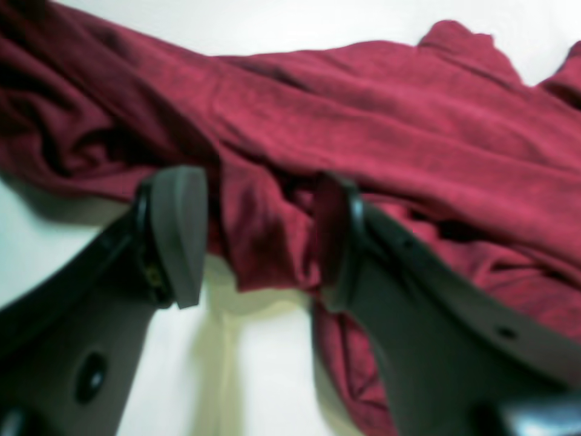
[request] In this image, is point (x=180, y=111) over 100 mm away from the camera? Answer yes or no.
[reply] Yes
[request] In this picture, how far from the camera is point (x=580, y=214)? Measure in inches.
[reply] In camera coordinates, point (x=580, y=214) has a depth of 6.4 in.
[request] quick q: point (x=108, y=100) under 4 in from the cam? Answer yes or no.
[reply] No
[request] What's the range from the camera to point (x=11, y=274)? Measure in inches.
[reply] Along the camera's viewing axis, point (x=11, y=274) is 5.3 in out.
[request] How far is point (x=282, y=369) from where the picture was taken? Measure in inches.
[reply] Point (x=282, y=369) appears at a camera distance of 6.3 in.
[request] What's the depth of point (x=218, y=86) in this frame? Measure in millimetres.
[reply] From the viewpoint of this photo, point (x=218, y=86) is 154 mm away.
